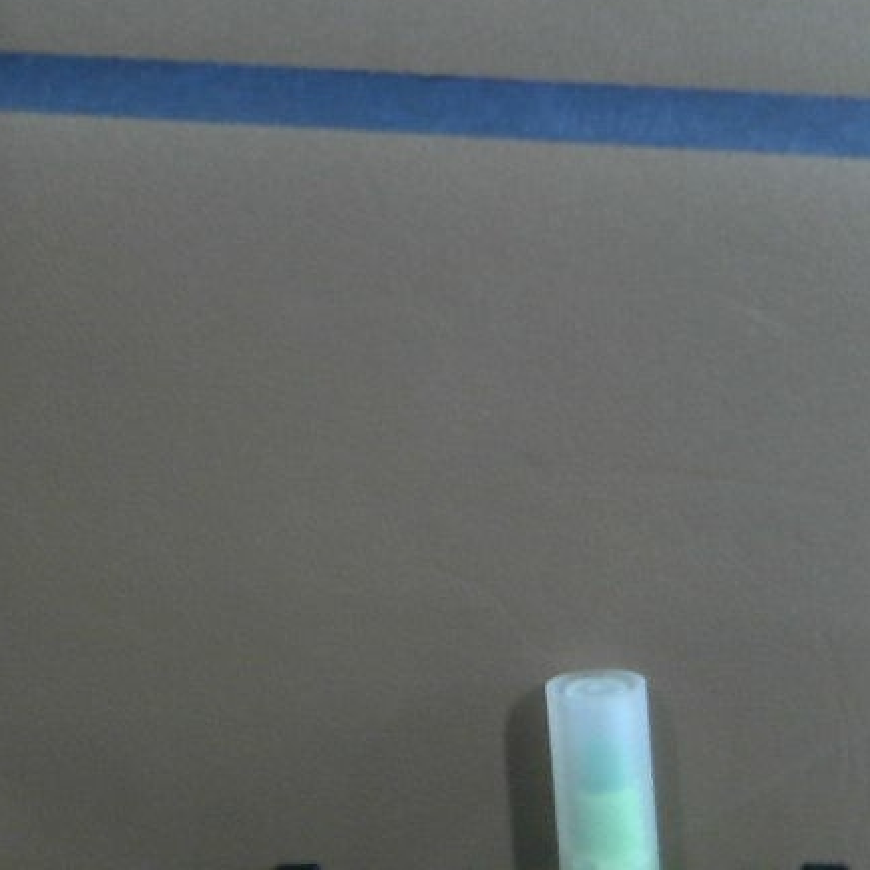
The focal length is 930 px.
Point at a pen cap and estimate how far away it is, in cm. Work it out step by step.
Pixel: (599, 724)
Edge pixels: (553, 775), (651, 767)
Size in the image = √((651 − 553)² + (775 − 767)²) = 98 px
Physical size ≈ 1.6 cm
Depth = focal length × physical size / size in the image = 930 × 1.6 / 98 = 15.2 cm
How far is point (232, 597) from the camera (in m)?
0.155
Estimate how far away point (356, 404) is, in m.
0.155
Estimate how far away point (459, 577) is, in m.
0.154
